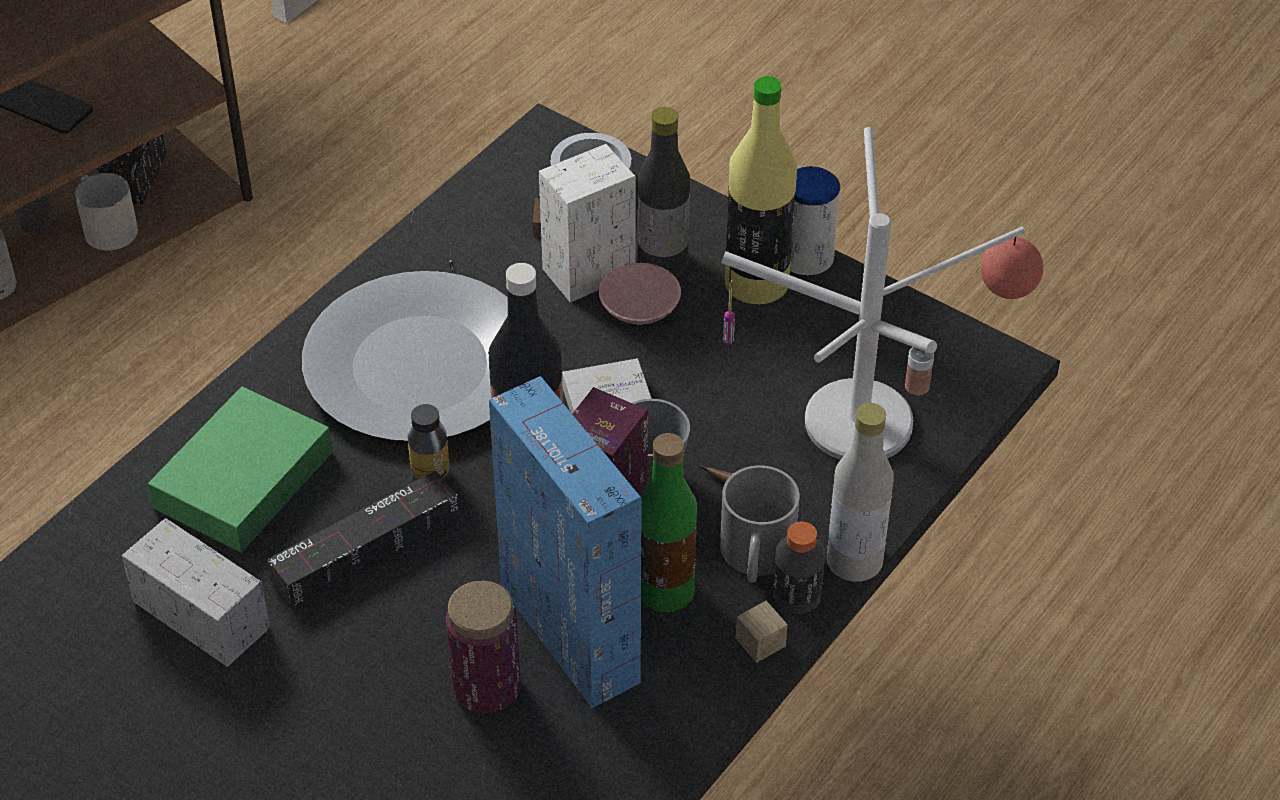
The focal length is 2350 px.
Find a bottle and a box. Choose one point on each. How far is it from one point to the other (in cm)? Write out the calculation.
Bottle: pixel (664, 198), depth ≈ 268.1 cm
Box: pixel (196, 591), depth ≈ 236.7 cm
Gap across the image ≈ 63.6 cm
Depth gap = 268.1 − 236.7 = 31.4 cm
Total distance = √(gap across the image² + depth gap²) = √(63.6² + 31.4²) = 70.9 cm
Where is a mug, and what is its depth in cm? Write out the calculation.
Pixel: (756, 518)
Edge pixels: (757, 576), (762, 466)
Span in the image = √((762 − 757)² + (576 − 466)²) = 110 px
Real span ≈ 11.6 cm
Distance from the camera = focal length × real span / span in the image = 2350 × 11.6 / 110 = 247.8 cm
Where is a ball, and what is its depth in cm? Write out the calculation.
Pixel: (1012, 268)
Edge pixels: (984, 282), (1041, 257)
Span in the image = √((1041 − 984)² + (282 − 257)²) = 62 px
Real span ≈ 6.6 cm
Distance from the camera = focal length × real span / span in the image = 2350 × 6.6 / 62 = 250.2 cm
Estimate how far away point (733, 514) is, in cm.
242.7
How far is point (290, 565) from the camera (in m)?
2.442
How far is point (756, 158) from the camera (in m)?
2.604
